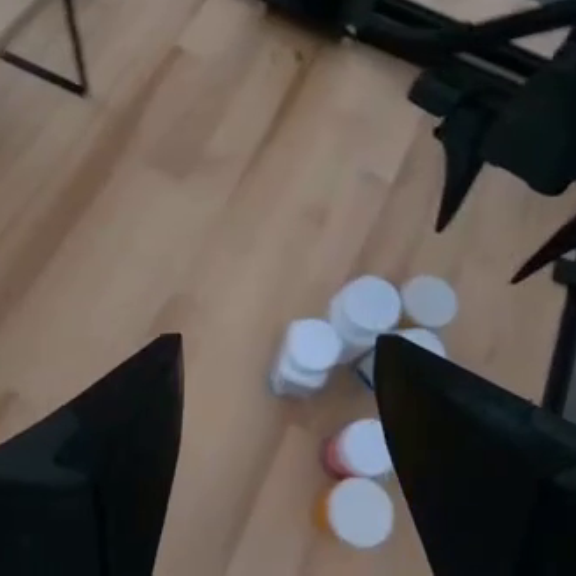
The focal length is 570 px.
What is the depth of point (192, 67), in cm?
62.1
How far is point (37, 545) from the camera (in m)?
0.04
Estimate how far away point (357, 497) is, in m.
0.39
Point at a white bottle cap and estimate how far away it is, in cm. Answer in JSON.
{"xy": [360, 508], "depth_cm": 39.2}
